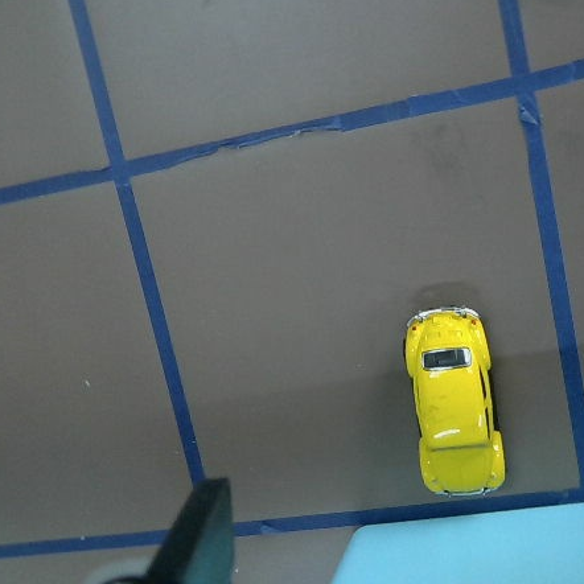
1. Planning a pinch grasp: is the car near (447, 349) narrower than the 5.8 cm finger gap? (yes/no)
yes
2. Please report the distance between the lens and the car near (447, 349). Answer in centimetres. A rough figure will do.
Somewhere near 33 cm.
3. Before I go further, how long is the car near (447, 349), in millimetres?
It's about 106 mm long.
